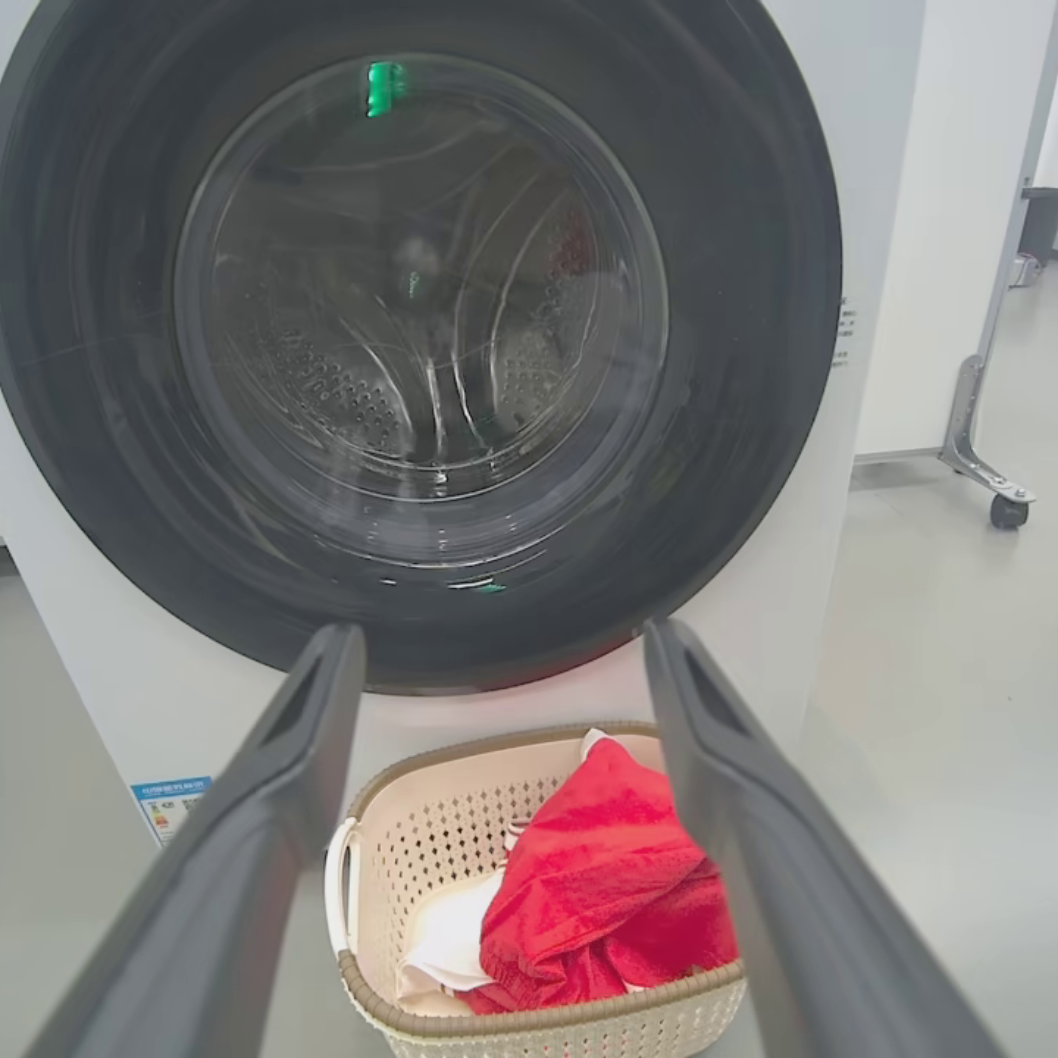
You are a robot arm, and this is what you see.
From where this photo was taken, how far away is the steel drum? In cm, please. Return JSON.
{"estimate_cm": 46.3}
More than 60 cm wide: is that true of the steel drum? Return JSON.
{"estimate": false}
